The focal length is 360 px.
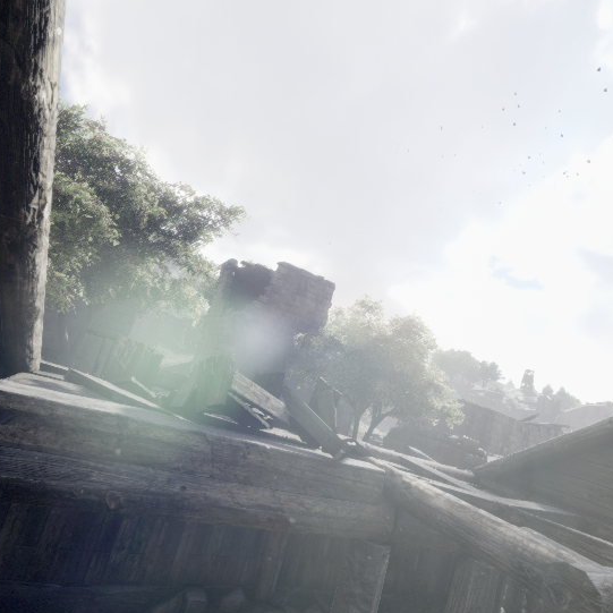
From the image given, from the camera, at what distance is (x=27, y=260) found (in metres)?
3.22

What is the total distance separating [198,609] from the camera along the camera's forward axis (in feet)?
17.8

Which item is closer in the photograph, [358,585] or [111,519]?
[358,585]

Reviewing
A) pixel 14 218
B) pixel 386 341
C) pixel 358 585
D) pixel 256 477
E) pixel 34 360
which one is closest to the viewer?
pixel 14 218

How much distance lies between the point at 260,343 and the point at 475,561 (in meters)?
17.0

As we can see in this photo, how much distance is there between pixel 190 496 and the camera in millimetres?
3275

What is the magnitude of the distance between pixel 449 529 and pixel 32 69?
4956 millimetres

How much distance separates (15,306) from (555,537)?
267 inches

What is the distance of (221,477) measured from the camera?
3.48 metres

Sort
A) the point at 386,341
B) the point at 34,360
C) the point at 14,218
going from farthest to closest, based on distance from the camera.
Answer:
the point at 386,341 → the point at 34,360 → the point at 14,218

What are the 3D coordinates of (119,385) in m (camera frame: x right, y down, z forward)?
(-2.33, 1.01, 4.49)

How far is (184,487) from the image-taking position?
10.8ft

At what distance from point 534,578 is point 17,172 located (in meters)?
4.97

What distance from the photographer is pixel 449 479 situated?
20.1 ft

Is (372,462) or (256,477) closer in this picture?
(256,477)

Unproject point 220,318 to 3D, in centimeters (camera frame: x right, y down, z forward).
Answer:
(-534, 86, 2253)

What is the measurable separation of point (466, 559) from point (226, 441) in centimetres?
419

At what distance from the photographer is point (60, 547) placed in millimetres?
5014

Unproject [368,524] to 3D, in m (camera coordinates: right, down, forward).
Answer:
(0.75, 2.61, 4.18)

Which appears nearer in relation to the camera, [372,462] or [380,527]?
[380,527]

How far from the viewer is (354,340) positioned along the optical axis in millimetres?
16619

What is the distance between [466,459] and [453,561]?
525 cm

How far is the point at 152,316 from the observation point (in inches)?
2013
